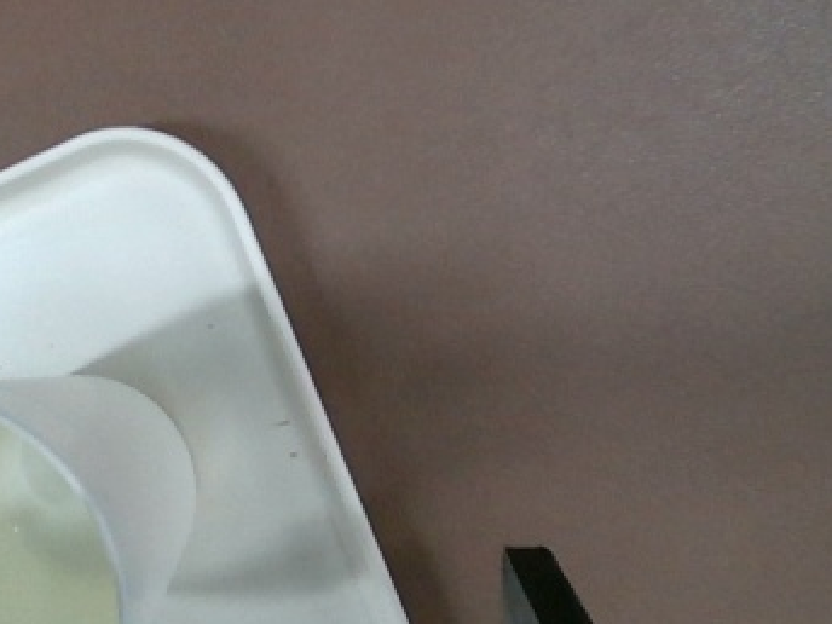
**Question:** Suppose a fan blew on the cup at (54, 542) from the side that faces the centre of the picture. Which way would it get pushed, left or right?
**Answer:** left

**Question:** If this photo were mirrored side-to-side, on which side of centre would the cup at (54, 542) be: right or left?
**Answer:** right

